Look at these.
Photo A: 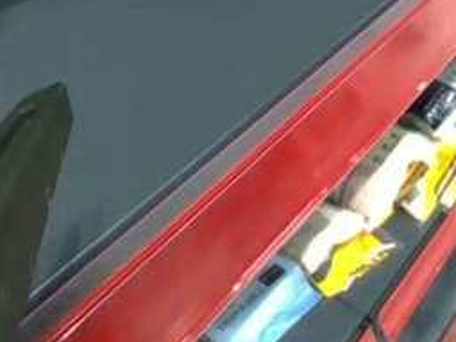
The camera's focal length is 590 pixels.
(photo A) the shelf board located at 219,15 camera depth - 27 cm
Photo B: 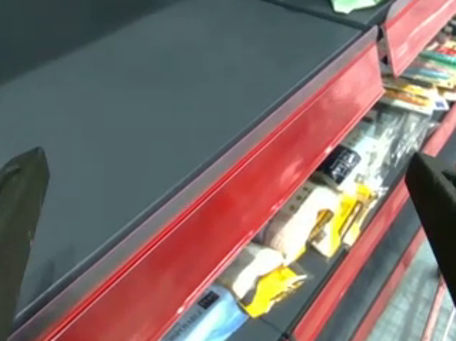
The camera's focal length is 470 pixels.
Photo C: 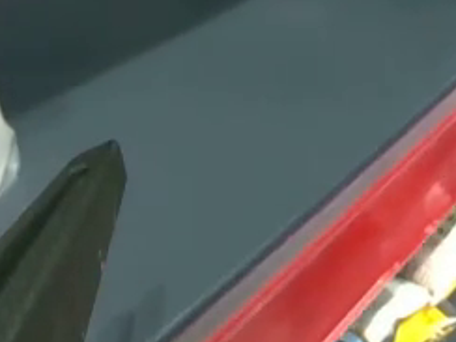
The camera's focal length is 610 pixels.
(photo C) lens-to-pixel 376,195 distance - 24 cm
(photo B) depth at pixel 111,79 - 29 cm
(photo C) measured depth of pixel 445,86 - 28 cm
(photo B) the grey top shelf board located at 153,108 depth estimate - 26 cm
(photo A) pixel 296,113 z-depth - 23 cm
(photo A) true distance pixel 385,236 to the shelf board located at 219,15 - 48 cm
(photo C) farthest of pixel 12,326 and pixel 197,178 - pixel 197,178
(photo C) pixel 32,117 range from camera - 30 cm
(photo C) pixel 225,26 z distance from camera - 35 cm
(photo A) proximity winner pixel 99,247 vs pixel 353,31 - pixel 99,247
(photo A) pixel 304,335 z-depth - 61 cm
